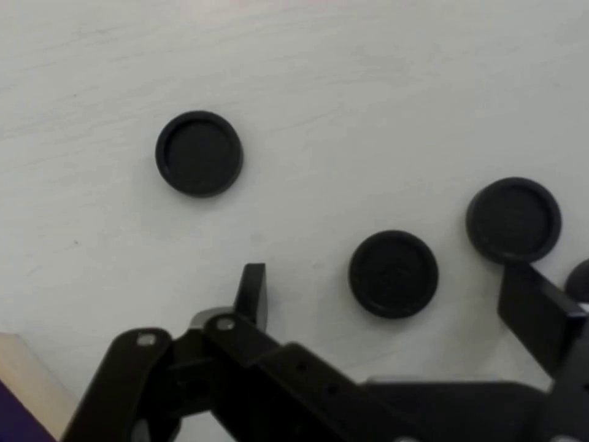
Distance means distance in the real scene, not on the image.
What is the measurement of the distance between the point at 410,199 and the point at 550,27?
0.08m

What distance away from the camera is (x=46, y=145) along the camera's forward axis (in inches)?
6.78

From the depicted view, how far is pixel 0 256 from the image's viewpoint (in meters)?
0.17

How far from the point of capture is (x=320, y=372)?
0.09 metres

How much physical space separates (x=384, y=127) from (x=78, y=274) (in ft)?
0.41

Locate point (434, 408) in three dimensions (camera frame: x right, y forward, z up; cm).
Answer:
(2.7, 8.8, -3.7)

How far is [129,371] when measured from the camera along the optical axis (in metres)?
0.10

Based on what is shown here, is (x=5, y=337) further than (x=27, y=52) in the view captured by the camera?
No

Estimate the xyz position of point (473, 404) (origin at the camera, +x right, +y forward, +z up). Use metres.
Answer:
(0.036, 0.089, -0.037)

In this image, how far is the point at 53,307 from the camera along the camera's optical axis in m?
0.17

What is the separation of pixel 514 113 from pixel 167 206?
0.431ft

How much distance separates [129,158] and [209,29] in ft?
0.19

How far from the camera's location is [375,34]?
16.9 centimetres

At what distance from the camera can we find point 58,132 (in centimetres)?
17.2

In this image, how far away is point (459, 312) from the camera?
158 mm

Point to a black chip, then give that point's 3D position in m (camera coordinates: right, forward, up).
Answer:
[199, 155], at (-0.034, 0.163, 0.024)

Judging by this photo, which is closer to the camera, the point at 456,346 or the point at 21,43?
the point at 456,346
